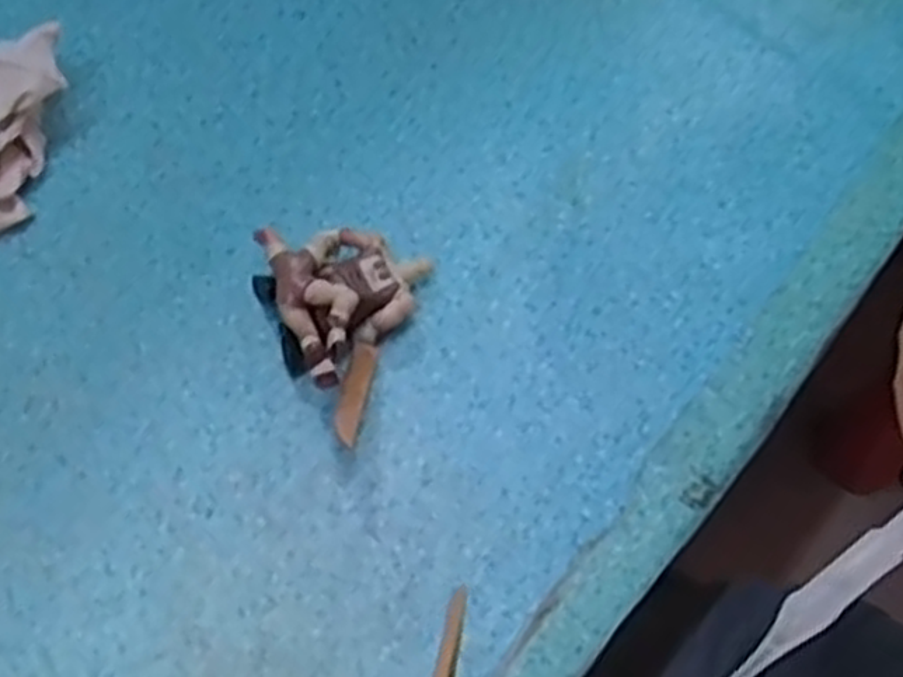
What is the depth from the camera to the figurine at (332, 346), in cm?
34.4
